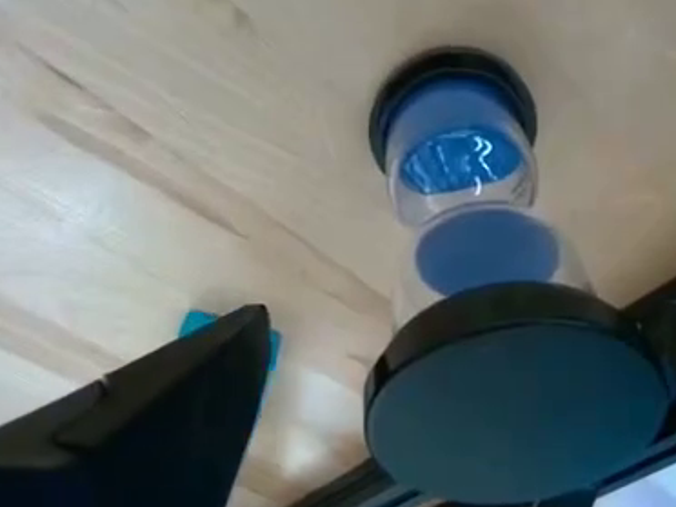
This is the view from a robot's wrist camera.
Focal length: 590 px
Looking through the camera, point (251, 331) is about 10 centimeters away.
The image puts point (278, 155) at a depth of 17 centimeters.
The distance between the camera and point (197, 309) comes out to 22 centimeters.
